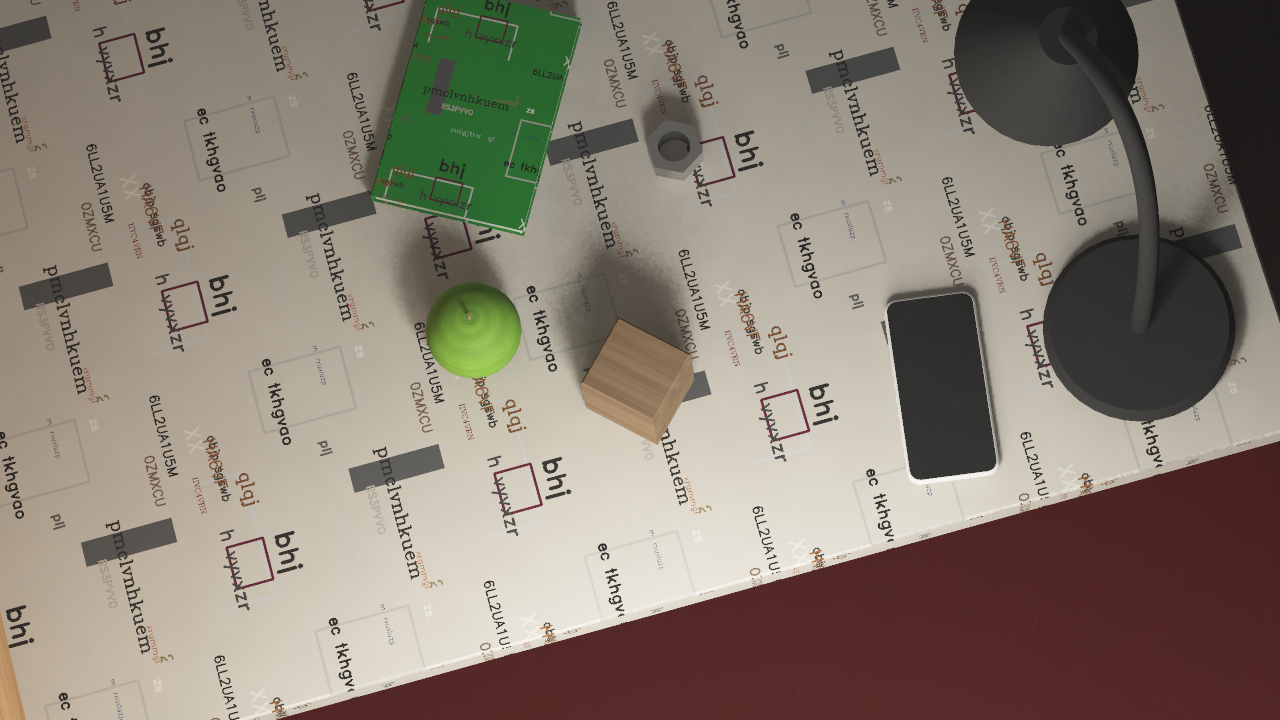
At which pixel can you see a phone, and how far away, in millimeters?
(941, 387), 3178 millimeters

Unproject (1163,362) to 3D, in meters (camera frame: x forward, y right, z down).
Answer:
(3.164, 0.388, 0.002)

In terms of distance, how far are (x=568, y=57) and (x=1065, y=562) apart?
88.0 centimetres

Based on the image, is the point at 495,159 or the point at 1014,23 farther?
the point at 495,159

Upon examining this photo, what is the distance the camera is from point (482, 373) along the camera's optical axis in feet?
10.389

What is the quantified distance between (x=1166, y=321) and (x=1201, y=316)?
0.026 metres

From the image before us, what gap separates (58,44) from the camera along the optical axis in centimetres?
329.1

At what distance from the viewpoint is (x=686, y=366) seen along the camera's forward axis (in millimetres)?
3134

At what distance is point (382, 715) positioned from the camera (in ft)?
12.738

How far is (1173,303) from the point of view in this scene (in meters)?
3.176

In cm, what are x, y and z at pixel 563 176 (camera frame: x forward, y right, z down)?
(324.3, -5.8, -14.0)

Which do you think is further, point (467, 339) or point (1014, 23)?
point (467, 339)

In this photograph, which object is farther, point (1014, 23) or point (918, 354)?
point (918, 354)

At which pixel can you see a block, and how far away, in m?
[637,380], 3.122 m

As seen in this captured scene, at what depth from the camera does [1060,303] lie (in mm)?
3180

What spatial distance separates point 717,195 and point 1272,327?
42.8 cm

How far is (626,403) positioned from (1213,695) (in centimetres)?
94.3

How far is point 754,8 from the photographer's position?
128.79 inches

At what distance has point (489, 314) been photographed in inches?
124.05
